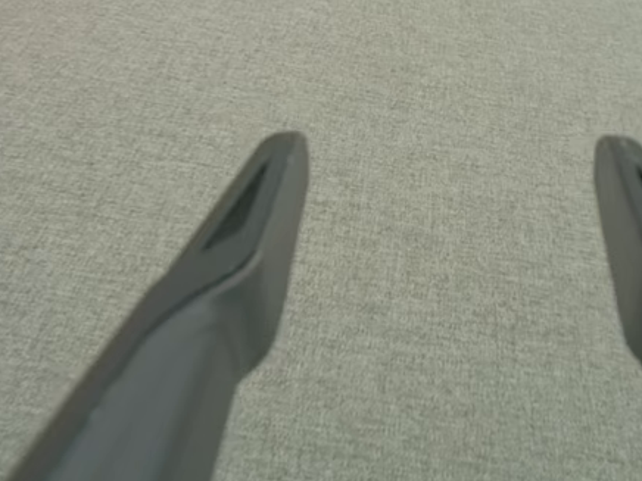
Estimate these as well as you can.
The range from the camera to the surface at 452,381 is 208 mm.
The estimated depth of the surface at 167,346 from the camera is 76 mm.
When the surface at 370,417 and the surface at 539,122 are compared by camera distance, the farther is the surface at 539,122.
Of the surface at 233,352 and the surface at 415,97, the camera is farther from the surface at 415,97.
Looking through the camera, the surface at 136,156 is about 255 mm away.
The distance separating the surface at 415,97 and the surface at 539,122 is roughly 52 mm.
